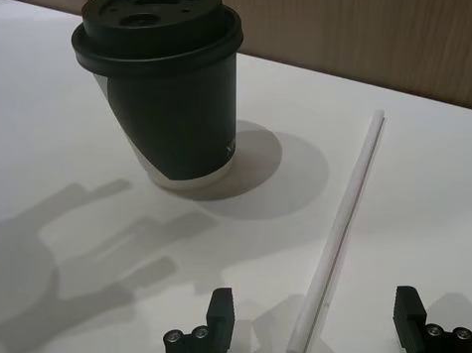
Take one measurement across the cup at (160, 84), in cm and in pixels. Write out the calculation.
True size ≈ 8.2 cm
Endpoints: (114, 113), (243, 34)
Size in the image = √((243 − 114)² + (113 − 34)²) = 151 px
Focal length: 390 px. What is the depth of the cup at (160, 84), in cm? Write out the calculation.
Depth = focal length × true size ÷ size in the image = 390 × 8.2 ÷ 151 = 21.2 cm
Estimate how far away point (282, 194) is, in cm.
26.0
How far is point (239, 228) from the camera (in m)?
0.239
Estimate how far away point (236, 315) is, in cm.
19.8
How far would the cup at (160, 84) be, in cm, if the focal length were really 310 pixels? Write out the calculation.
Depth = focal length × true size ÷ size in the image = 310 × 8.2 ÷ 151 = 16.8 cm
